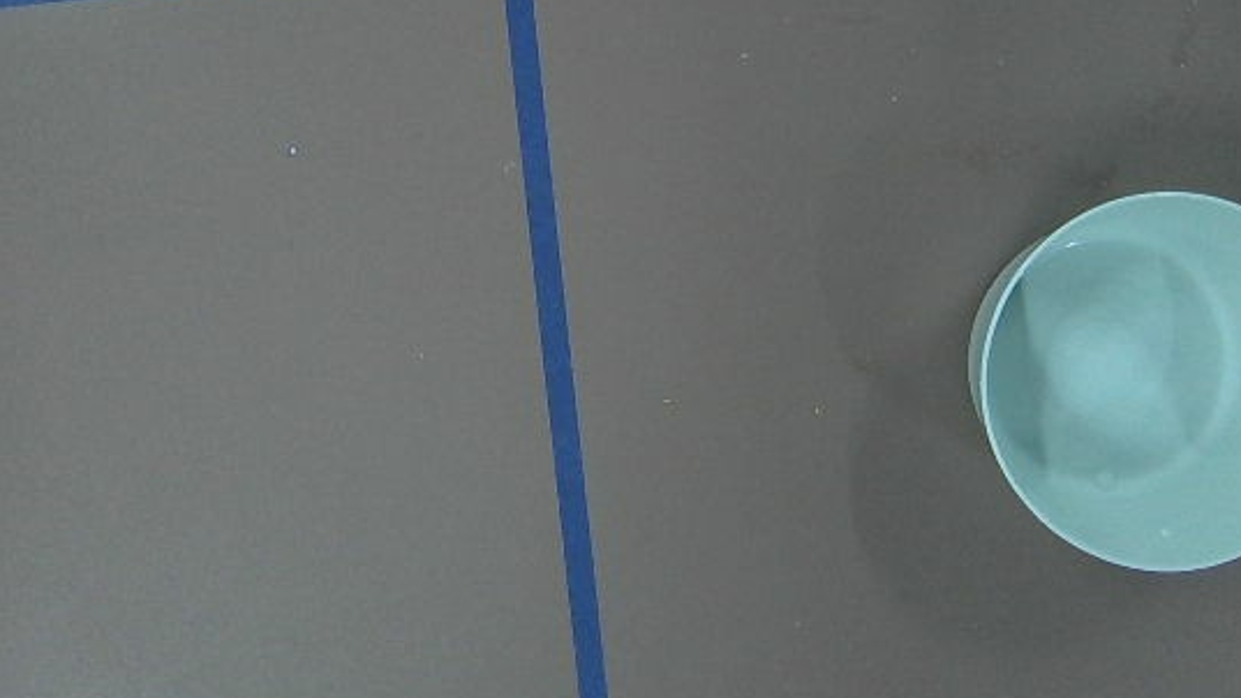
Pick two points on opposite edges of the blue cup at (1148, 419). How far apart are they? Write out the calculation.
True span ~ 12.2 cm
Edges: (1148, 195), (1148, 569)
Span in the image = 569 - 195 = 374 px
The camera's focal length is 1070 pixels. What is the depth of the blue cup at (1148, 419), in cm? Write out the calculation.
Depth = focal length * true span / span in the image = 1070 * 12.2 / 374 = 34.9 cm
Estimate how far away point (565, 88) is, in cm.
38.8
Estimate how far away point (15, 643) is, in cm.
38.8
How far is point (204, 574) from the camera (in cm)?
38.8
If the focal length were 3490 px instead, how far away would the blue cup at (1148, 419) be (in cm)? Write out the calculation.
Depth = focal length * true span / span in the image = 3490 * 12.2 / 374 = 113.8 cm
